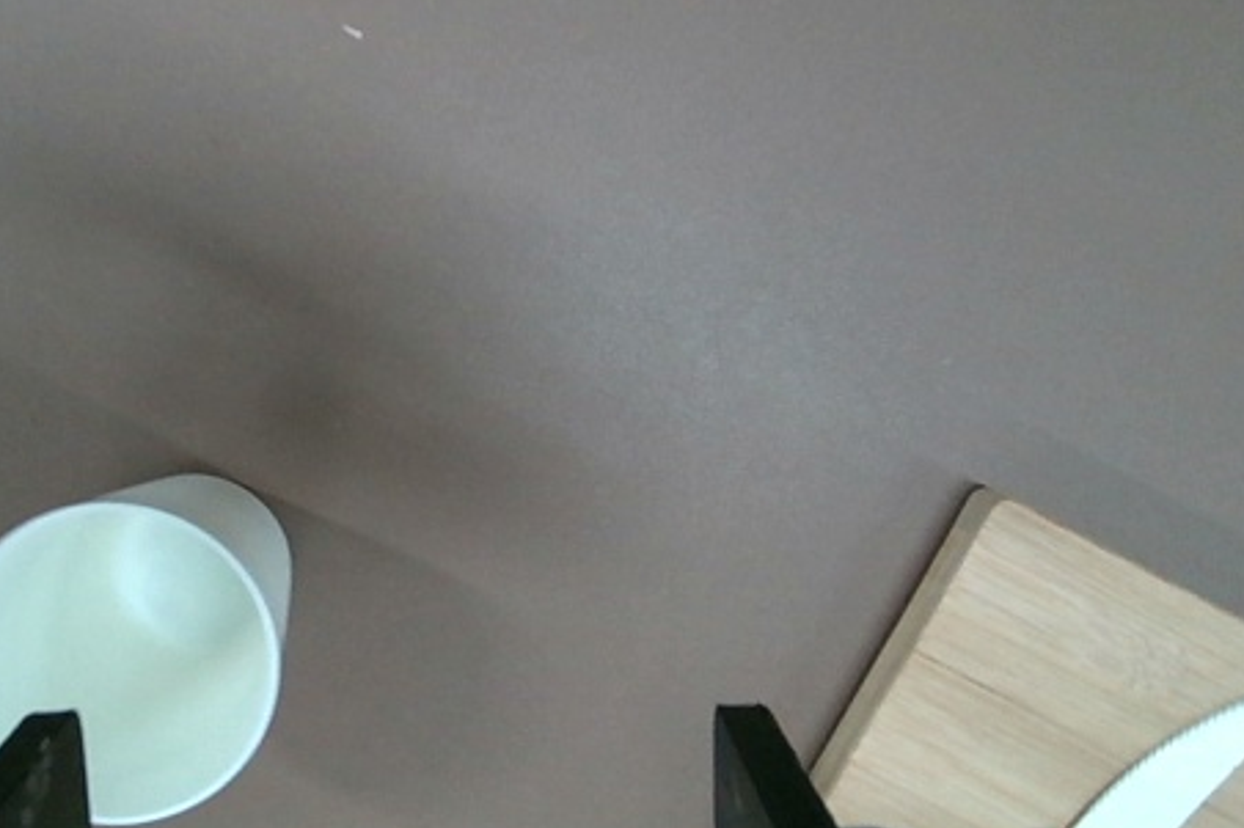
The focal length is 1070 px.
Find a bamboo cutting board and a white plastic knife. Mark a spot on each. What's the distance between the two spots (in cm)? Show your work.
Bamboo cutting board: pixel (1055, 675), depth ~ 30.0 cm
White plastic knife: pixel (1184, 779), depth ~ 30.2 cm
Difference across the image ~ 4.9 cm
Depth difference = 30.2 - 30.0 = 0.2 cm
Distance = sqrt(difference across the image**2 + depth difference**2) = sqrt(4.9**2 + 0.2**2) = 4.9 cm
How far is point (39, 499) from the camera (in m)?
0.315
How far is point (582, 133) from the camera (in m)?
0.305
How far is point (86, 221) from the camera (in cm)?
30.8
